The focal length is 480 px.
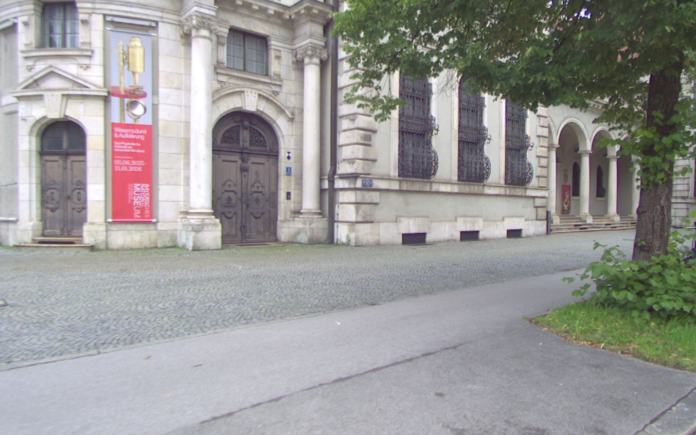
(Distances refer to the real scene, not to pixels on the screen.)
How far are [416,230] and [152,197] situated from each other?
26.9ft

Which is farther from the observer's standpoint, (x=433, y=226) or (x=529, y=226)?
(x=529, y=226)

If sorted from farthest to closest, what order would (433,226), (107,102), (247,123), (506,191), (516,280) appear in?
(506,191), (433,226), (247,123), (107,102), (516,280)

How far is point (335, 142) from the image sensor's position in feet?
49.5

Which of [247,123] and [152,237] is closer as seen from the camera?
[152,237]

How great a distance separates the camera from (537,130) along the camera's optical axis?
68.6ft

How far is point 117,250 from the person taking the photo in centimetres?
1258

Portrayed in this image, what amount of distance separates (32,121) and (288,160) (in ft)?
23.0

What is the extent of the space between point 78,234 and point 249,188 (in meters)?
4.86

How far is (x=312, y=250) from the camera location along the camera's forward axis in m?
13.3

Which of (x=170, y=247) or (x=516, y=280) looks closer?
(x=516, y=280)

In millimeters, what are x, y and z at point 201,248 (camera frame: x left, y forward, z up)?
(3853, 12737, -791)

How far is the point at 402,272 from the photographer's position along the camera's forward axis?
32.6ft

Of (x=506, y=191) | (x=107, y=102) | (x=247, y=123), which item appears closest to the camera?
(x=107, y=102)

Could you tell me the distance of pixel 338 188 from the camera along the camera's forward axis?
1514cm

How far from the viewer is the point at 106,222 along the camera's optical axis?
1274 cm

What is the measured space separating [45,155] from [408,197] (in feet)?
34.7

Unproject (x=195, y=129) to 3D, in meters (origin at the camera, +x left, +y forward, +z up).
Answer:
(4.03, 12.82, 2.24)

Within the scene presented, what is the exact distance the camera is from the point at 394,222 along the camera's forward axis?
15.4m

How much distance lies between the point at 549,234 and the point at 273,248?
43.6 ft

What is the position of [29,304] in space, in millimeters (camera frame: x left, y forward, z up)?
(4357, 6652, -1149)

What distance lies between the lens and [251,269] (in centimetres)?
1025

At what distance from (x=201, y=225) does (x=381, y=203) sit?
18.0 ft
